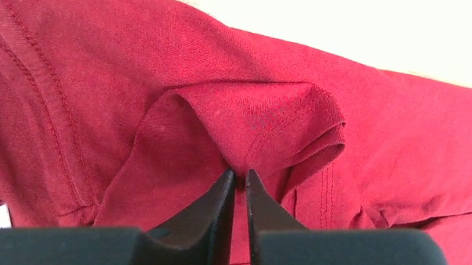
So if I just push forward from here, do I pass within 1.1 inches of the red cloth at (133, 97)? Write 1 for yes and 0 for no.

0

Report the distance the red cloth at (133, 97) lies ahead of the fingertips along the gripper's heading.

Something like 18 millimeters.

